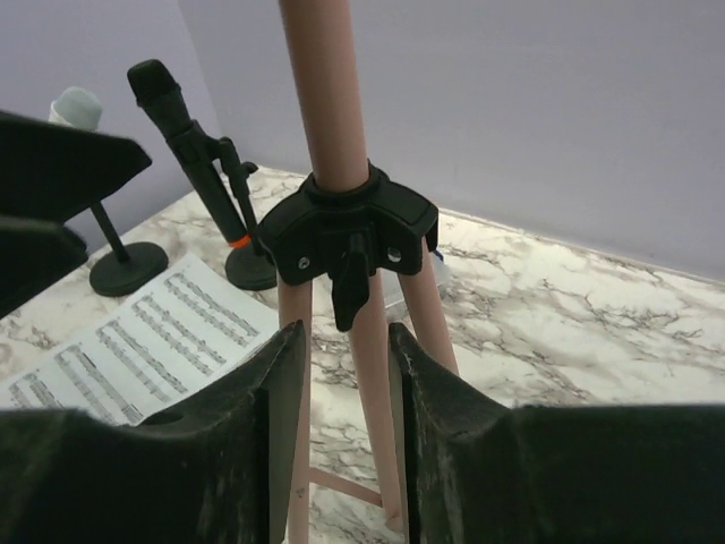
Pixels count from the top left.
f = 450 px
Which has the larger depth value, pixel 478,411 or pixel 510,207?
pixel 510,207
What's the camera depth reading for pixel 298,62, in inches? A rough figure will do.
5 inches
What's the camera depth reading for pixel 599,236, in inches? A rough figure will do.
23 inches
